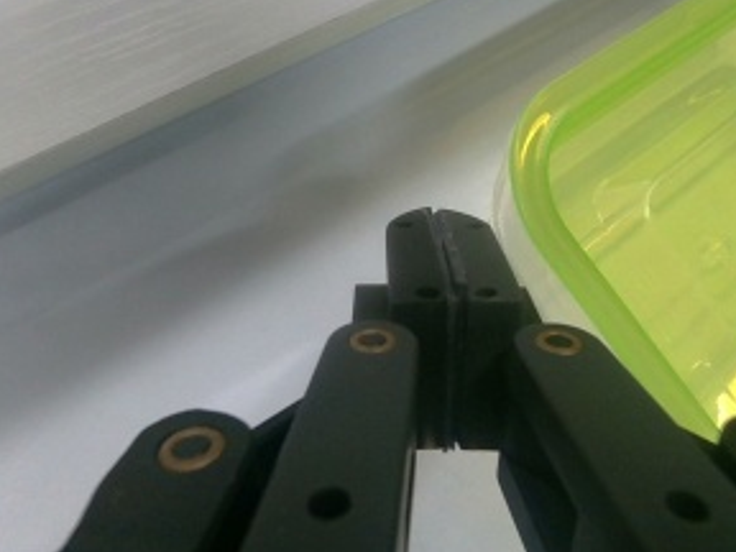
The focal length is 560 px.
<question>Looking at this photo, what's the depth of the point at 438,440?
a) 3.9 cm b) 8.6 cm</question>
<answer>b</answer>
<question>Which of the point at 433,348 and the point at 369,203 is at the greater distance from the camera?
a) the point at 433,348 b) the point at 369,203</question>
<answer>b</answer>
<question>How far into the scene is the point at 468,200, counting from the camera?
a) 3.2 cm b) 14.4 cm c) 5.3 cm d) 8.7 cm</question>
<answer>b</answer>
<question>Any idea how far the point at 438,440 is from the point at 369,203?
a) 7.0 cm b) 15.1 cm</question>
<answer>a</answer>
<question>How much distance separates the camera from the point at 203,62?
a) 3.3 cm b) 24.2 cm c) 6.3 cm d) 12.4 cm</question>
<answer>d</answer>
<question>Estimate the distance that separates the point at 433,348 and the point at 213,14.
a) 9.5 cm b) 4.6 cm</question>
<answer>a</answer>
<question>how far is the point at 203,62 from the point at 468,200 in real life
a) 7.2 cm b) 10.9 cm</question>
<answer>a</answer>
